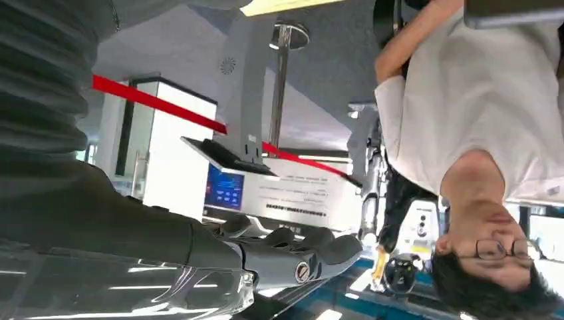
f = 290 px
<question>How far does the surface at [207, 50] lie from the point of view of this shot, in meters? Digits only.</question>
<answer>2.42</answer>
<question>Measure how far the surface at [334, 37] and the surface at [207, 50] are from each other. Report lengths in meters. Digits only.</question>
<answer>1.08</answer>
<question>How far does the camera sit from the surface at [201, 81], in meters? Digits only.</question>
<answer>3.21</answer>
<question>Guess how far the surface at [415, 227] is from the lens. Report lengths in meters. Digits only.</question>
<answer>1.77</answer>
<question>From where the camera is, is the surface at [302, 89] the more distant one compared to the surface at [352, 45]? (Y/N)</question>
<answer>Y</answer>
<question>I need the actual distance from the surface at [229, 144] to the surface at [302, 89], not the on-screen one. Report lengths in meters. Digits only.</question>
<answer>1.93</answer>
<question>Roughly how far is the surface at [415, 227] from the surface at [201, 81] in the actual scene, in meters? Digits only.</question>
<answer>2.59</answer>
